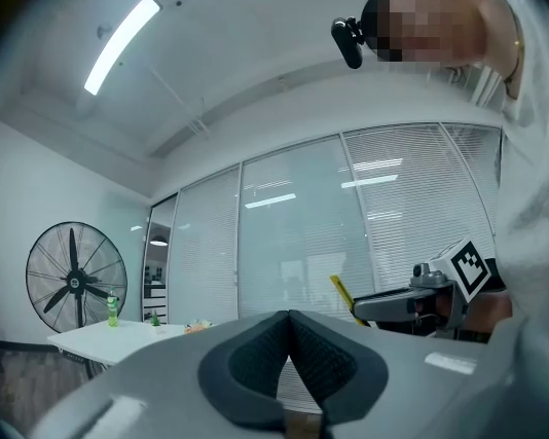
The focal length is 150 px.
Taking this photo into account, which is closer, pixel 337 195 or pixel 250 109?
pixel 337 195

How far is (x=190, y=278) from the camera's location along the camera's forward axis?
153.1 centimetres

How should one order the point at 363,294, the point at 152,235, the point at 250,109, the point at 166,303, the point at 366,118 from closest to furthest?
the point at 363,294, the point at 366,118, the point at 166,303, the point at 250,109, the point at 152,235

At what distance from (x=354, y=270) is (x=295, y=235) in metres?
0.509

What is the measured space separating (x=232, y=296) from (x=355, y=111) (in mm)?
2218

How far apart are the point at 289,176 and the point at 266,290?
3.332ft

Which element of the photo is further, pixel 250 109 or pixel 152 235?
pixel 152 235

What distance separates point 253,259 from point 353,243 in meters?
0.807

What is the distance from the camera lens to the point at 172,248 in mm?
1830

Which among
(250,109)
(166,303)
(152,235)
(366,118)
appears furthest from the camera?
(152,235)

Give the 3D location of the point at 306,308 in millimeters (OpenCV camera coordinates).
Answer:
(222, 634, 976)

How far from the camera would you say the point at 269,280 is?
1.164 meters

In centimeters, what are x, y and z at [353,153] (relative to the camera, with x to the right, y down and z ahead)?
(68.3, -59.9, 123.3)

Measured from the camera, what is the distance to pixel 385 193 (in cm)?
101.6

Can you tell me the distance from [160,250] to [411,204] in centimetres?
363.8

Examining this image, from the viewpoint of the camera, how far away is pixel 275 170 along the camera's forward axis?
59.46 inches

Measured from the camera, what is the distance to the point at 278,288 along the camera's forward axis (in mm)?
1115

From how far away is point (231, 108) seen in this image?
2186 mm

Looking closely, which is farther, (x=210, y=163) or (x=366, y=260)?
(x=210, y=163)

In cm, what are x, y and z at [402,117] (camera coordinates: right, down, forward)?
(126.3, -108.3, 114.0)

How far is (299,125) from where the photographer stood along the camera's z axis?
1590 millimetres

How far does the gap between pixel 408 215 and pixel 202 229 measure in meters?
1.945

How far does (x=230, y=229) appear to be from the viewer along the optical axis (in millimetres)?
1490
